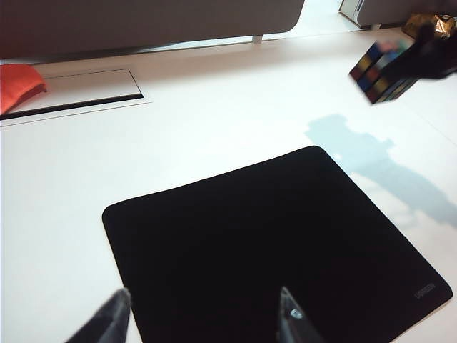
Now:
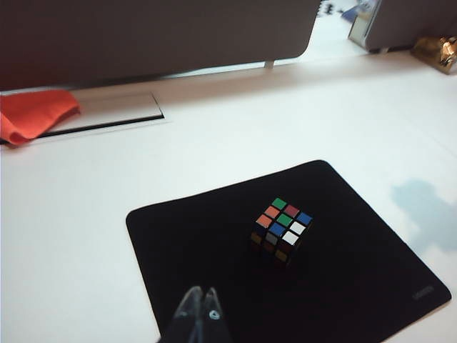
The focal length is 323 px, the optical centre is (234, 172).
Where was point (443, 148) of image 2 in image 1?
[438, 133]
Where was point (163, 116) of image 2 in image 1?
[141, 96]
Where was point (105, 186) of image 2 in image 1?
[76, 178]
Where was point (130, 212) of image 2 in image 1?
[107, 208]
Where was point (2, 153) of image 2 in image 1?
out of view
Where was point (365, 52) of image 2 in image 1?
[357, 28]
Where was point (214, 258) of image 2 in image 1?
[203, 259]
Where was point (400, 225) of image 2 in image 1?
[398, 217]
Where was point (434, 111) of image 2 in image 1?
[428, 93]
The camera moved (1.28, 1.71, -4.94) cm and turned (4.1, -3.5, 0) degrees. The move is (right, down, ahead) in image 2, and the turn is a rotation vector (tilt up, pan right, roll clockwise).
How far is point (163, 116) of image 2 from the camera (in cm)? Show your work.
Match in image 1: (141, 96)
Lens distortion: small
With the camera's turn undone = (141, 96) rotated by (-4.1, 3.5, 0) degrees = (163, 121)
Disparity in y = 121 - 116 = 5 px, too small to triangulate
Estimated depth ≈ 64.2 cm
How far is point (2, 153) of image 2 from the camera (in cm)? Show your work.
Match in image 1: out of view, so can't triangulate
Estimated depth ≈ 52.2 cm
